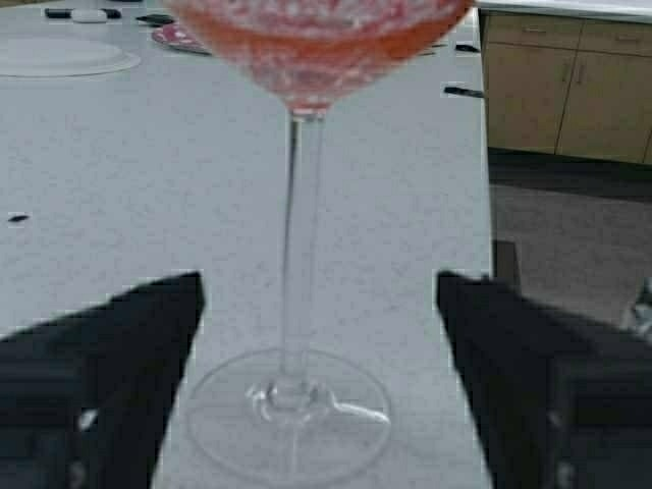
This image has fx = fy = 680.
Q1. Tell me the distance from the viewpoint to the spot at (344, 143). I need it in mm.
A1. 495

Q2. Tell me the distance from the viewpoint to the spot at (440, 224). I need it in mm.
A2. 363

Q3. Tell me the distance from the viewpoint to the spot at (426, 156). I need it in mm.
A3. 477

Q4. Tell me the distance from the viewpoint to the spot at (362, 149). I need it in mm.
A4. 483

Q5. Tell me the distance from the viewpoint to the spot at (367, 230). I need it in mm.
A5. 346

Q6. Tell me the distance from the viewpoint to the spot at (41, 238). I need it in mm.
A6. 329

